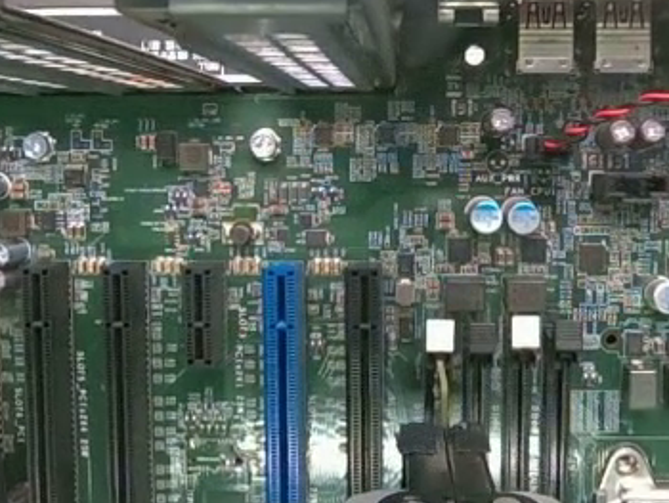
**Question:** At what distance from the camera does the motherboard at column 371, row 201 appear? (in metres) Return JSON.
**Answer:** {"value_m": 0.192}

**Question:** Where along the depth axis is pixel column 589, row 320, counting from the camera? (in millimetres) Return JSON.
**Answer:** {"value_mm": 190}

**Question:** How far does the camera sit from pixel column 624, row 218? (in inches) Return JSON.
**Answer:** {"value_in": 7.3}

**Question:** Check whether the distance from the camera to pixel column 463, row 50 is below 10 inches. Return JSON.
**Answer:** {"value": true}

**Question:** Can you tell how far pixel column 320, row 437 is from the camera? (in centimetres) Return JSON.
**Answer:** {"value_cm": 20.2}

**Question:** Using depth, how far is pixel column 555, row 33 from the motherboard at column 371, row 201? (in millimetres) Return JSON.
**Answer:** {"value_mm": 61}

